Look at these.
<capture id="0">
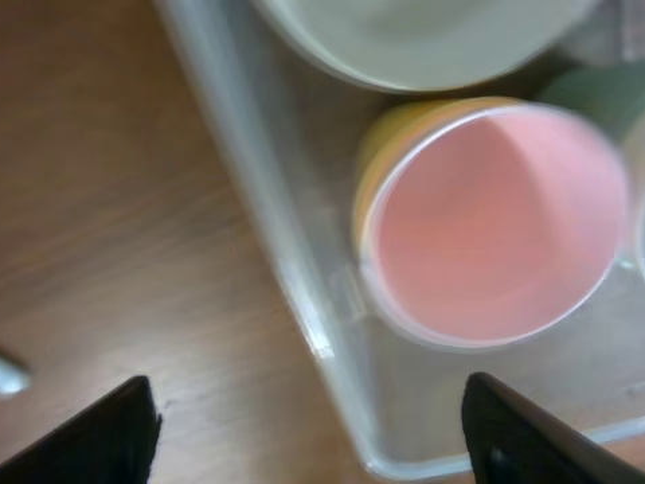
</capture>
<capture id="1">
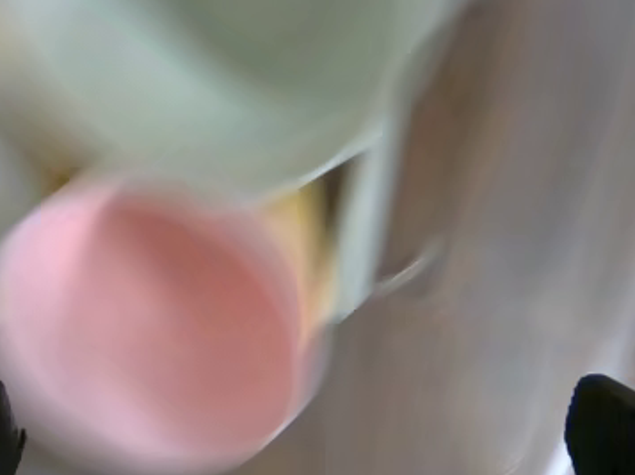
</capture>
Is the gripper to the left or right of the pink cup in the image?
right

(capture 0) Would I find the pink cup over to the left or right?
right

